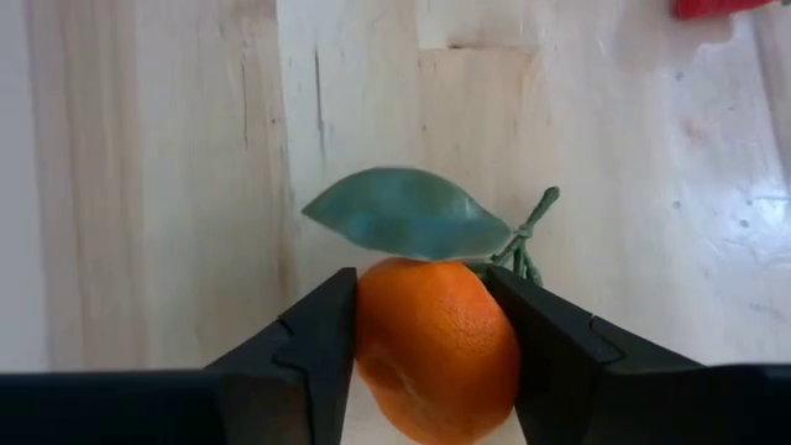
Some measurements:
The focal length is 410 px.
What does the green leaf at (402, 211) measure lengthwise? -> 5.1 cm.
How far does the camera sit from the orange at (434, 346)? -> 8.0 cm.
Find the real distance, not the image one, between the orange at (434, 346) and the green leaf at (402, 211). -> 3.4 cm.
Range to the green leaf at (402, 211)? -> 10.0 cm.
